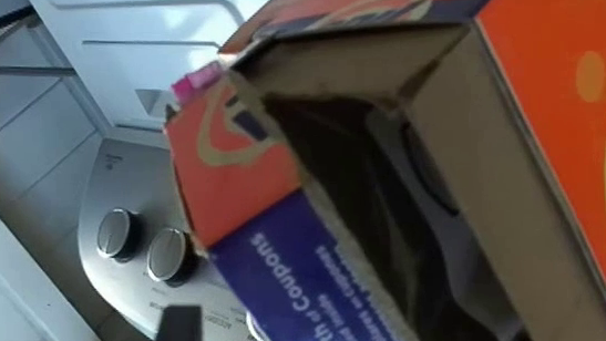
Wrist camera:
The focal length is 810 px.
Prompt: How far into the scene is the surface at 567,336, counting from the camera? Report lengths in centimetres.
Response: About 24.3 centimetres from the camera.

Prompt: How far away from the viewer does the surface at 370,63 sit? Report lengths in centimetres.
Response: Approximately 22.3 centimetres.

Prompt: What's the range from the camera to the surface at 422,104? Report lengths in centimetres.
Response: About 20.5 centimetres.

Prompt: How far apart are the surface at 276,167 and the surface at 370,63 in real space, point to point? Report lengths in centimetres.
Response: Estimated: 4.8 centimetres.

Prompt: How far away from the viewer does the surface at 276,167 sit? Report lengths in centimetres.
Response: Somewhere near 19.2 centimetres.

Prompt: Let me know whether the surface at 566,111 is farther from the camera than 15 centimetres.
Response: Yes.

